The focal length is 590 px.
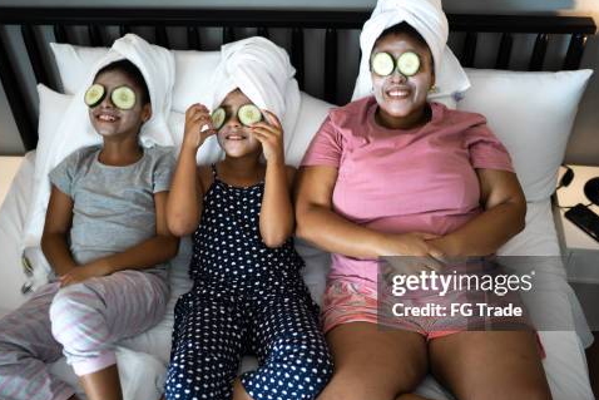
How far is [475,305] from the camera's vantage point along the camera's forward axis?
1453 mm

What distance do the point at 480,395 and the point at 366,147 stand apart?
696mm

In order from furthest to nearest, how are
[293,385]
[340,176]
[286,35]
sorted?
1. [286,35]
2. [340,176]
3. [293,385]

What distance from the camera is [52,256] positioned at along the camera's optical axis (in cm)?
164

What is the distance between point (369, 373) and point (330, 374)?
0.29 feet

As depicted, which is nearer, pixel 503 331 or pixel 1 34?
pixel 503 331

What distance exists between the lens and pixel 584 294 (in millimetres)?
2182

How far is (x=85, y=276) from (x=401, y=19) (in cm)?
108

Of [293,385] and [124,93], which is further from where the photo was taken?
[124,93]

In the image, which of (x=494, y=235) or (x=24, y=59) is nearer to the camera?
(x=494, y=235)

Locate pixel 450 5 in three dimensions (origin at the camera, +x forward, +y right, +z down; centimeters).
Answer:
(185, 48, -61)

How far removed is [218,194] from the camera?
1653 mm

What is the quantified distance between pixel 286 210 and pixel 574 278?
3.40 feet

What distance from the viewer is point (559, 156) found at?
1.86 meters

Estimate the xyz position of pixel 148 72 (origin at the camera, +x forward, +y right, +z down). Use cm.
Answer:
(173, -44, -37)

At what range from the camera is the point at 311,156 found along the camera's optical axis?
1.65 m

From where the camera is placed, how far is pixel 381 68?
60.7 inches

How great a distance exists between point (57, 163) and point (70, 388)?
0.72 meters

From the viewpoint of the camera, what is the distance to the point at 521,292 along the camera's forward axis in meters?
1.59

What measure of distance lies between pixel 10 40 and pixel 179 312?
3.96ft

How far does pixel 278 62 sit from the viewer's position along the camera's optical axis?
5.66 ft

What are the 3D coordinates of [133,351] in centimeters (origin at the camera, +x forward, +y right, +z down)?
(145, -41, 37)

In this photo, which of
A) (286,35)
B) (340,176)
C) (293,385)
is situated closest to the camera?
(293,385)
